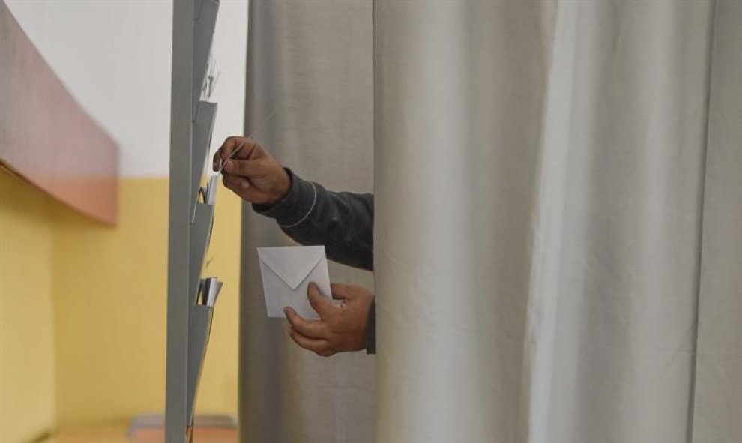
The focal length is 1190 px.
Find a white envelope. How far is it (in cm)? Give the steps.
Pixel: (292, 277)
Opposite edges: (277, 316), (305, 246)
Apparent span = √((305 - 277)² + (316 - 246)²) = 75 px
Real span ≈ 11.8 cm
Distance from the camera = focal length × real span / apparent span = 1190 × 11.8 / 75 = 187.2 cm
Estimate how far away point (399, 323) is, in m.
1.552
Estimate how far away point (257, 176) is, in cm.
205.7
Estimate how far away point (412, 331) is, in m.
1.552
